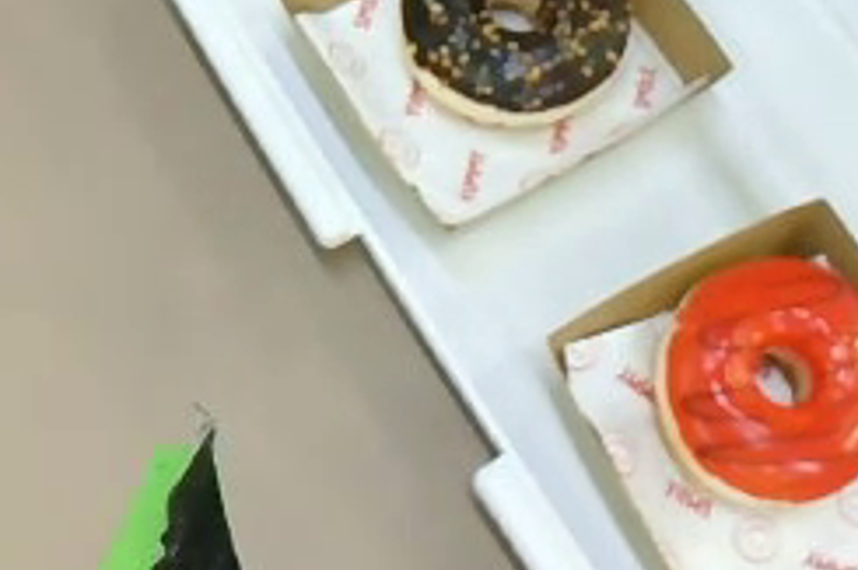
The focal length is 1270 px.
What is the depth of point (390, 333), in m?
0.472
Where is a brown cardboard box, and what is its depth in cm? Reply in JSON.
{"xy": [807, 232], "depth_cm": 48.6}
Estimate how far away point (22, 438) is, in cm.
42.9
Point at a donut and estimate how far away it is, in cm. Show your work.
Location: (768, 319)
Edges: (777, 260), (777, 501)
Size in pixels = 501 - 260 = 241 px
Actual size ~ 9.0 cm
Distance from the camera = focal length * actual size / size in pixels = 1270 * 9.0 / 241 = 47.4 cm
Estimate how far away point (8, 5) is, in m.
0.508
